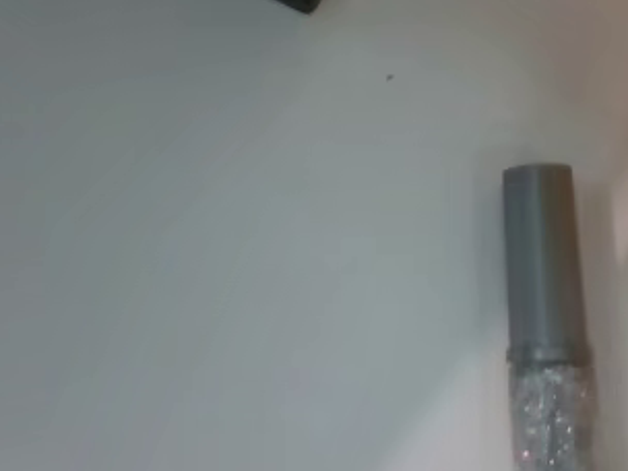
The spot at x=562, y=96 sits 21.5 cm from the camera.
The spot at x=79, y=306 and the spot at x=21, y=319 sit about 1.0 cm from each other.
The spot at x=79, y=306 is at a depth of 21.6 cm.
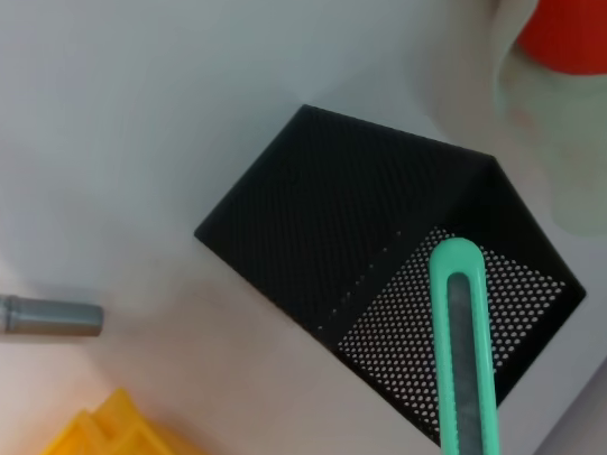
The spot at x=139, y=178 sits 25.5 cm from the camera.
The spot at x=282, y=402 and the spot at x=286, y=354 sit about 2.5 cm from each other.
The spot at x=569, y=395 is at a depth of 42.2 cm.
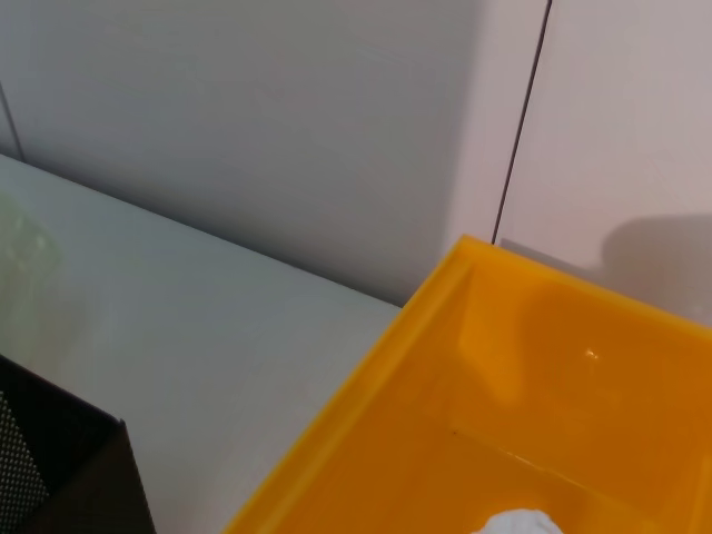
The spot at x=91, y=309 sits 42.2 cm from the camera.
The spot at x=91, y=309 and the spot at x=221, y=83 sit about 16.3 cm from each other.
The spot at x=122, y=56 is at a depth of 45.2 cm.
